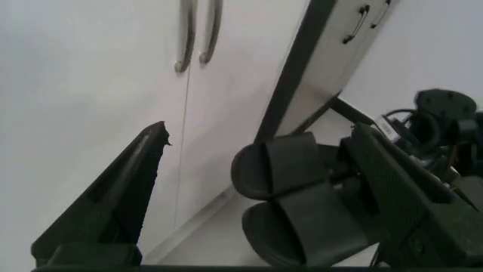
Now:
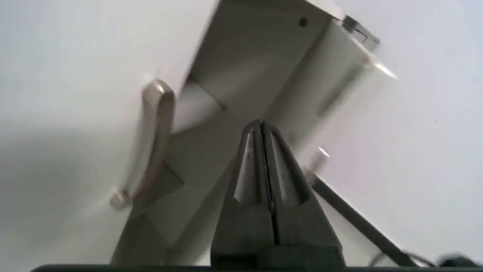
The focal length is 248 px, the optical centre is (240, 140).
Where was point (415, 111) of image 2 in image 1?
out of view
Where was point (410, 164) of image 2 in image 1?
out of view
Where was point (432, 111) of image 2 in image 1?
out of view
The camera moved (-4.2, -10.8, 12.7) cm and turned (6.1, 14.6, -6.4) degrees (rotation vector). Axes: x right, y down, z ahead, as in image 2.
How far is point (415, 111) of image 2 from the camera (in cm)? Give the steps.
In image 1: out of view, so can't triangulate
Estimated depth: about 100.5 cm
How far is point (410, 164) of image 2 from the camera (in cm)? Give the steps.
In image 1: out of view, so can't triangulate
Estimated depth: about 110.8 cm
